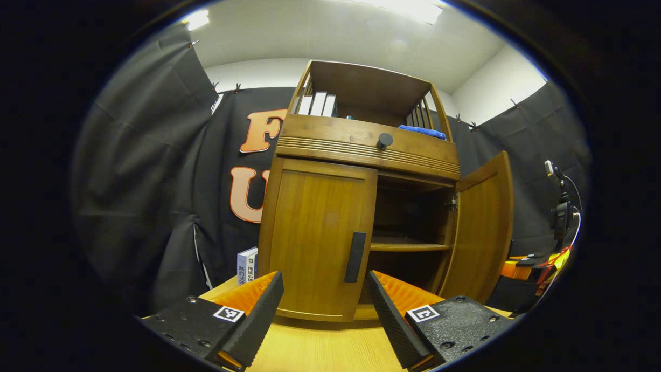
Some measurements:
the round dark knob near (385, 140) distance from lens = 41.3 centimetres.
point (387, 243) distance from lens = 49.0 centimetres.
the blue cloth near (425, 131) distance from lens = 49.2 centimetres.
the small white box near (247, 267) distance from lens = 48.0 centimetres.
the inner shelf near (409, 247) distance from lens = 41.7 centimetres.
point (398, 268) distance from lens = 71.2 centimetres.
